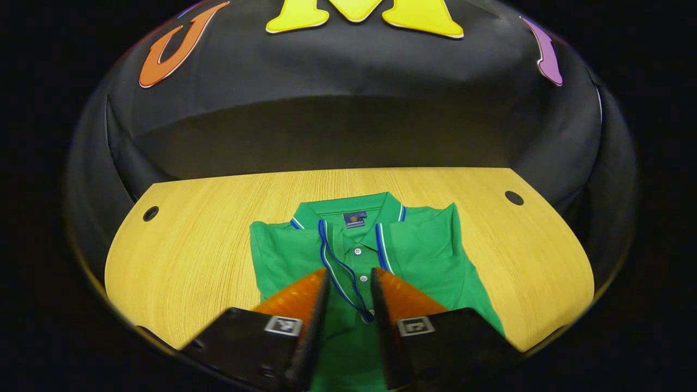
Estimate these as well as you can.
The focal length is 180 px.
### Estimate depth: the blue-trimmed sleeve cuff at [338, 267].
18.0cm

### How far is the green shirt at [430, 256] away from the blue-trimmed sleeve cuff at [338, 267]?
11.1cm

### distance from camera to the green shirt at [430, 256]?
18.4cm

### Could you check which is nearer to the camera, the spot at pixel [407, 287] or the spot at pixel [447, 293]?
the spot at pixel [407, 287]

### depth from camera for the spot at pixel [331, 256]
19.1cm

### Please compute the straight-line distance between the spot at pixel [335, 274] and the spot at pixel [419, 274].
9.2cm

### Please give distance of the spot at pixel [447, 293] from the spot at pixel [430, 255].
6.0cm

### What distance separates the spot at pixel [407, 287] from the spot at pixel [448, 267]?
11.0cm

